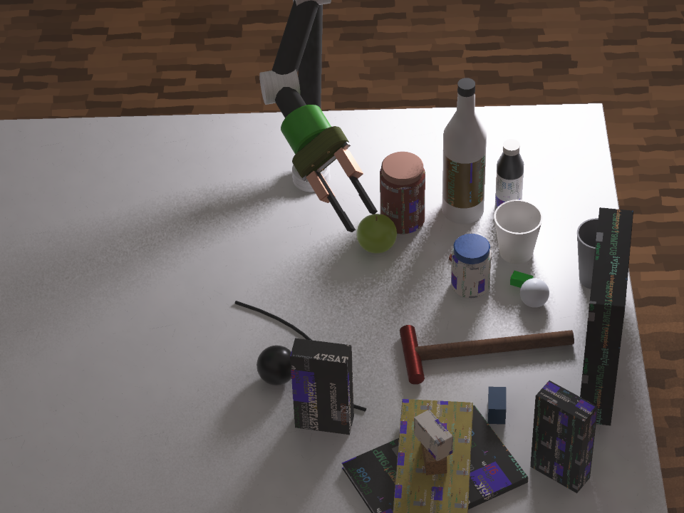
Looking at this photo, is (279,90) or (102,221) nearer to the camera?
(279,90)

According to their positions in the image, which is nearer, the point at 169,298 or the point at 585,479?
the point at 585,479

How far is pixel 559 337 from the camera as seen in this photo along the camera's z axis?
10.436 feet

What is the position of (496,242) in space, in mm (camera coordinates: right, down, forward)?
(276, -25, 3371)

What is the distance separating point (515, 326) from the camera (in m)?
3.232

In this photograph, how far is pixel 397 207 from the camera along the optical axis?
3337 millimetres

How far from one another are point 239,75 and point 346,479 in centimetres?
197.6

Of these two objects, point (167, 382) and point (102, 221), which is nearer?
point (167, 382)

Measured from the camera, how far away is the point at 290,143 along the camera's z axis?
3.022 metres

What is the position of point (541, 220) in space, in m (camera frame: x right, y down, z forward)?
(0.346, -0.062, 3.282)

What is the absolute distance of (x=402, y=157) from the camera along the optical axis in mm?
3330

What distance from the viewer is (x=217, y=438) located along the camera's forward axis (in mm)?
3081

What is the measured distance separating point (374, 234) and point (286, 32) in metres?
0.438

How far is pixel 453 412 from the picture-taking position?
3.047 metres

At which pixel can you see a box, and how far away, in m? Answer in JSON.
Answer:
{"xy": [563, 436], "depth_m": 2.914}

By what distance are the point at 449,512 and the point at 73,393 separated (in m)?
0.681

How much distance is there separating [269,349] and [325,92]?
1.715 meters

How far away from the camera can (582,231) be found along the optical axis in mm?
3248
